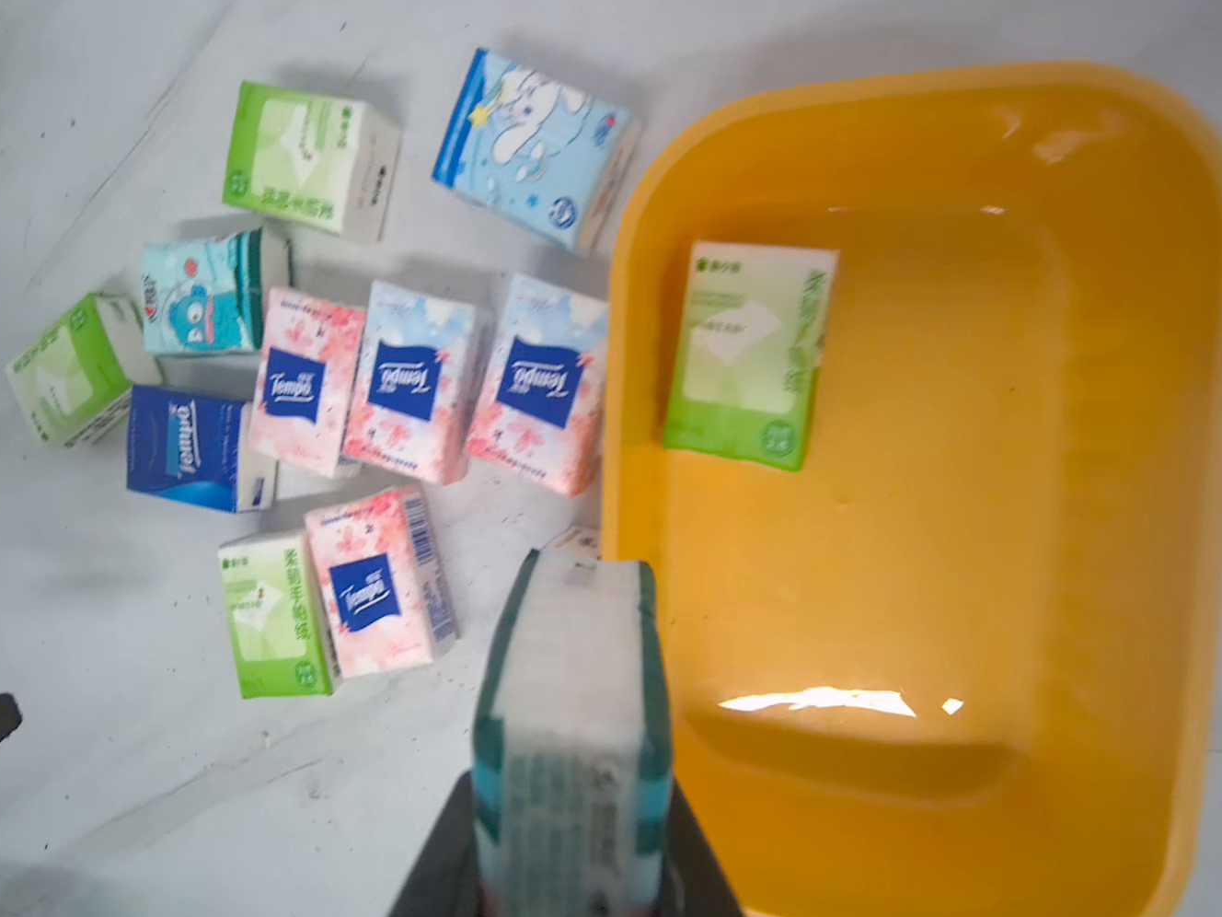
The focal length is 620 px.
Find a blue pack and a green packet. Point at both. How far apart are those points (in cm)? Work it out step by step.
Blue pack: pixel (537, 145), depth: about 24.6 cm
Green packet: pixel (758, 288), depth: about 21.8 cm
Gap across the image: about 9.9 cm
Depth gap = 24.6 - 21.8 = 2.8 cm
Distance = sqrt(gap across the image^2 + depth gap^2) = sqrt(9.9^2 + 2.8^2) = 10.3 cm
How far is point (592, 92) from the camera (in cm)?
26.6
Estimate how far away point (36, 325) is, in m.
0.369
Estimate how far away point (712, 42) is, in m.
0.251
